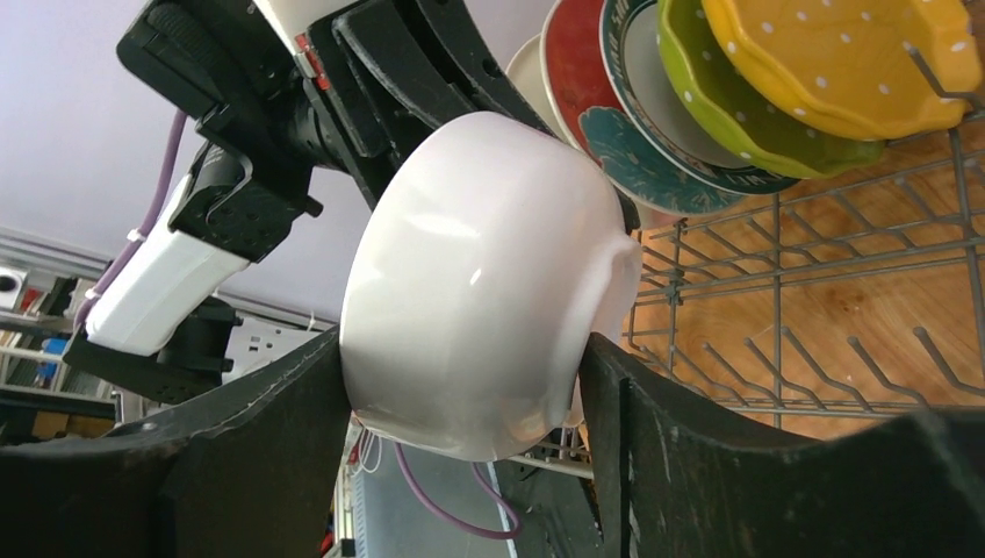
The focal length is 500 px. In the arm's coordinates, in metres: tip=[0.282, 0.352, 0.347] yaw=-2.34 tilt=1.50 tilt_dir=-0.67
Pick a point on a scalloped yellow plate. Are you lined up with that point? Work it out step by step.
Scalloped yellow plate: at (819, 51)
Where the gripper would land if lowered vertically: (874, 476)
Offset right in the picture ≈ 0.095 m (as if seen from straight overhead; perspective puts the point's pixel left of the landing spot)
Offset up in the picture ≈ 0.209 m
Picture right, in the arm's axes = (cos(yaw), sin(yaw)) = (cos(-2.34), sin(-2.34)) = (-0.696, -0.718)
Picture up, in the arm's axes = (-sin(yaw), cos(yaw)) = (0.718, -0.696)
Move = offset right × picture right + offset up × picture up = 0.095 × (-0.696, -0.718) + 0.209 × (0.718, -0.696) = (0.084, -0.214) m
Target = tip + move = (0.282, 0.352) + (0.084, -0.214) = (0.366, 0.138) m
Length of the move = √(0.084² + (-0.214)²) = 0.230 m
Lined up (within 0.02 m)? 0.230 ≥ 0.02, so no
